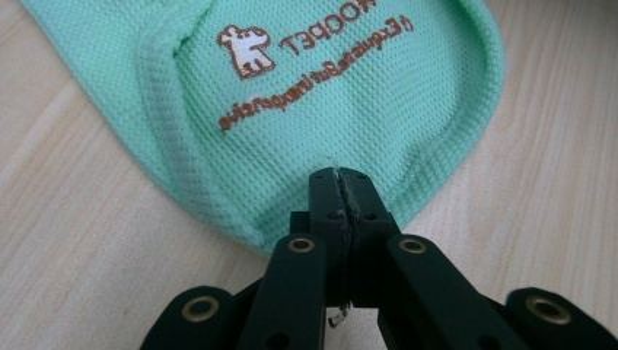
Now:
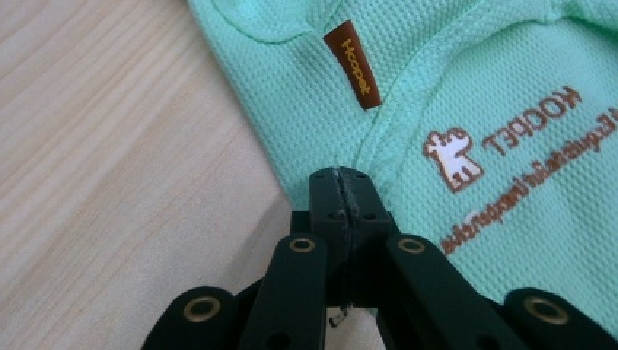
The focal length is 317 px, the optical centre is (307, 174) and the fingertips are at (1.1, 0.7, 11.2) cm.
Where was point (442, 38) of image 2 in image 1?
out of view
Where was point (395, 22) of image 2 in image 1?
out of view
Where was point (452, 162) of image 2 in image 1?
[245, 53]
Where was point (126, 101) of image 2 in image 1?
out of view
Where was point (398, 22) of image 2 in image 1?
out of view
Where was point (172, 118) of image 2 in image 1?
out of view
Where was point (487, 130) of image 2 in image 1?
[287, 32]
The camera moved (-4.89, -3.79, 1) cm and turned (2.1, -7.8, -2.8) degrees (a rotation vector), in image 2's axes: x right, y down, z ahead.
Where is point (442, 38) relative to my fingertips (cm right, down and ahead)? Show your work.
Same point in image 1: out of view, so can't triangulate
Depth by eye ≈ 11.0 cm
Right of the camera = (x − centre x) × depth ÷ focal length = (442 − 307) × 11.0 ÷ 317 = 4.7 cm
Down from the camera = (y − centre y) × depth ÷ focal length = (38 − 174) × 11.0 ÷ 317 = -4.7 cm
From the fingertips = (right, down, depth) − fingertips = (4.7, -4.7, 11.0) − (1.1, 0.7, 11.2) = (3.6, -5.4, -0.2) cm
Would closing now pinch that exact spot? no
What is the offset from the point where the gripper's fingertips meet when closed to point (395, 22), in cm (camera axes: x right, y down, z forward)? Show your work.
Same point in image 1: out of view, so can't triangulate
Depth by eye ≈ 11.1 cm
Right of the camera = (x − centre x) × depth ÷ focal length = (395 − 307) × 11.1 ÷ 317 = 3.1 cm
Down from the camera = (y − centre y) × depth ÷ focal length = (22 − 174) × 11.1 ÷ 317 = -5.3 cm
From the fingertips = (right, down, depth) − fingertips = (3.1, -5.3, 11.1) − (1.1, 0.7, 11.2) = (2.0, -6.0, -0.1) cm
Would closing now pinch that exact spot? no
